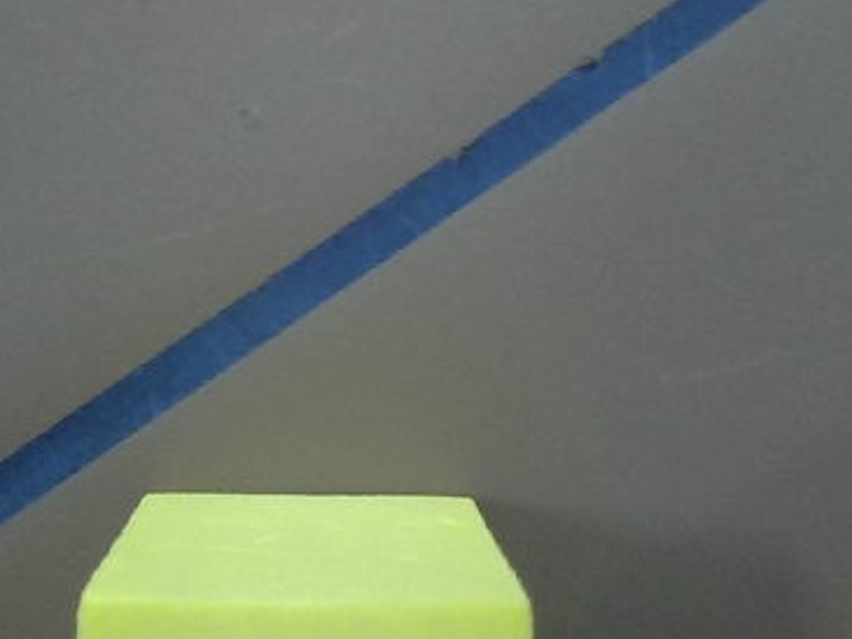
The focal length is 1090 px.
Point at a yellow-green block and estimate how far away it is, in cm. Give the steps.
Position in the image: (236, 612)
Endpoints: (80, 614), (528, 614)
Size in pixels = 528 - 80 = 448 px
Actual size ≈ 6.1 cm
Distance = focal length × actual size / size in pixels = 1090 × 6.1 / 448 = 14.8 cm
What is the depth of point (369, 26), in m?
0.21
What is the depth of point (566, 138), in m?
0.21
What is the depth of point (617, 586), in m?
0.21
